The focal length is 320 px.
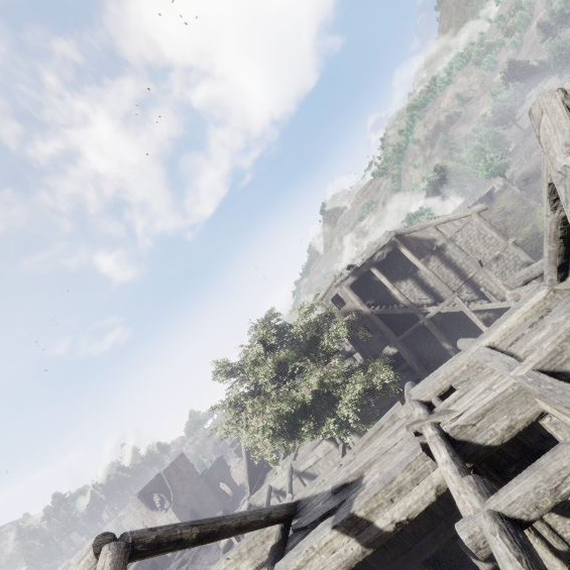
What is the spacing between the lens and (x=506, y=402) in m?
6.02

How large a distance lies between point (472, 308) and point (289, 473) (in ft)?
55.1

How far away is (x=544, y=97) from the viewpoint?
3.96 metres

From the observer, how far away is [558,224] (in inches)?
225

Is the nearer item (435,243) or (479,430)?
(479,430)

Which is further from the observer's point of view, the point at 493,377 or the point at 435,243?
the point at 435,243

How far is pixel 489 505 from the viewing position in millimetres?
4153

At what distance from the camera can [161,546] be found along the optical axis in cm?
576

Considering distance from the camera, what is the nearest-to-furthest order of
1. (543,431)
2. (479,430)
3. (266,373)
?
(479,430) < (543,431) < (266,373)

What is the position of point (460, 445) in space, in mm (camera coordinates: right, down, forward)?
(3383, 3091, 6260)

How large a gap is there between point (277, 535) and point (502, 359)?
7004mm

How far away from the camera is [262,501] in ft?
78.8

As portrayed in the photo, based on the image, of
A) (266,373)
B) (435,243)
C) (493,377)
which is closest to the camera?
(493,377)

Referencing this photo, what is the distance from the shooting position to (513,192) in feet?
179

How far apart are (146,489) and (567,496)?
53.1m

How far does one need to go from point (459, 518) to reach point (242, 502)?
23407 millimetres

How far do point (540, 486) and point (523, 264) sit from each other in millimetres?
21943

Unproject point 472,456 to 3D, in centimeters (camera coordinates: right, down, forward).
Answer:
(354, 324, 614)

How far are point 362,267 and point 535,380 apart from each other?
16759mm

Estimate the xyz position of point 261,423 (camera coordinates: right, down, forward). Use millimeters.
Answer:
(-1069, 6397, 14936)

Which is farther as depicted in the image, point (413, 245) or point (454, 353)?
point (413, 245)

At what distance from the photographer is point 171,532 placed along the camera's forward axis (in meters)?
6.01

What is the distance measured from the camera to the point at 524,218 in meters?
39.1
